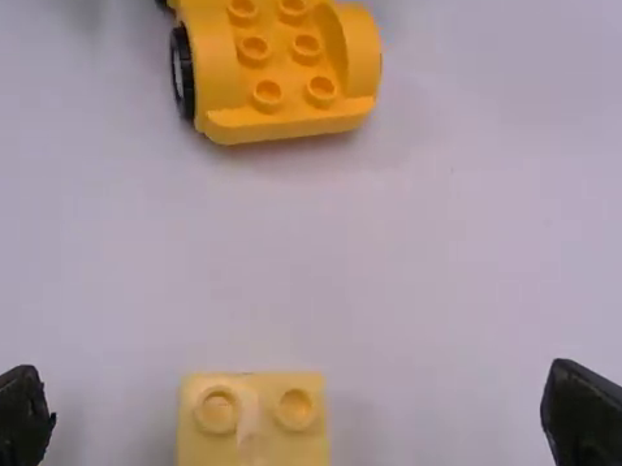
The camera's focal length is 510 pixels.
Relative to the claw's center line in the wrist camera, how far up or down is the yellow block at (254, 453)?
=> 0.019 meters down relative to the gripper axis.
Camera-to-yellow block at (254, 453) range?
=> About 0.105 meters.
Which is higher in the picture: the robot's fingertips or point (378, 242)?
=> Point (378, 242) is higher in the picture.
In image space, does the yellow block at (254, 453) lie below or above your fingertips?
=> In the shot, the yellow block at (254, 453) is below the fingertips.
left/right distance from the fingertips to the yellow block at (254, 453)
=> 0.008 meters to the left, roughly.
